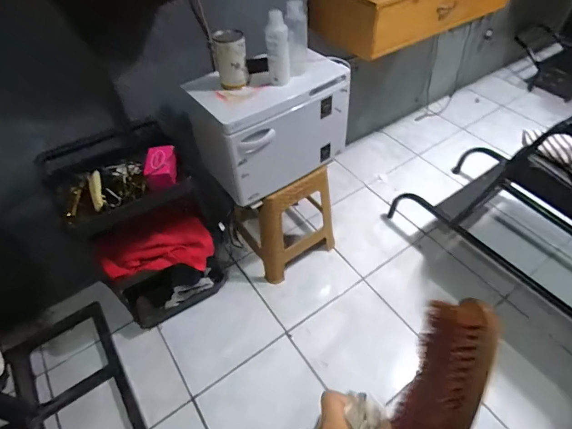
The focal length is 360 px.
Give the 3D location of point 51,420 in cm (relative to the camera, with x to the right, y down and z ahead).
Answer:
(-78.6, 69.0, 118.8)

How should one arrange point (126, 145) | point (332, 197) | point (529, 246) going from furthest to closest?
1. point (332, 197)
2. point (529, 246)
3. point (126, 145)

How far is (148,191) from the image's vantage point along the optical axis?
1021 mm

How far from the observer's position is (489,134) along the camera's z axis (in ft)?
6.58

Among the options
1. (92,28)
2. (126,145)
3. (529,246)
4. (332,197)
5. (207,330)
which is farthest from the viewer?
(332,197)

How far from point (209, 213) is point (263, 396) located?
28.26 inches

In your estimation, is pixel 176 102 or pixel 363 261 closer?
pixel 176 102

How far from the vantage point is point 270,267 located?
1.46m

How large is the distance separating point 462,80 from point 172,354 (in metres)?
2.25

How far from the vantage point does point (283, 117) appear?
1031mm

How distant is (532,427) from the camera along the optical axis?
1.16 metres

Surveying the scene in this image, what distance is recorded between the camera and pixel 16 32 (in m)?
0.74

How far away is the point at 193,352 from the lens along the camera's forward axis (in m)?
1.31

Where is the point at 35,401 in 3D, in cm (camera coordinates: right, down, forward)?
(-85.9, 64.2, 121.8)

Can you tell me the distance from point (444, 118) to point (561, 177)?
122.8 centimetres

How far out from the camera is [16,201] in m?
1.05

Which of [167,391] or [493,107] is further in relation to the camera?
[493,107]

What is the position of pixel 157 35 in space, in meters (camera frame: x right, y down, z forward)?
(-0.367, -0.511, 1.012)

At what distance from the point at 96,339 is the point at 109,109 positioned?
2.869ft

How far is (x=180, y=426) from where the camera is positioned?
3.696 feet

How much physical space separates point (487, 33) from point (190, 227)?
2035 mm

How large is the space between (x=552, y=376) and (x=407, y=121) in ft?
4.83

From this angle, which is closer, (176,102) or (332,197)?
(176,102)
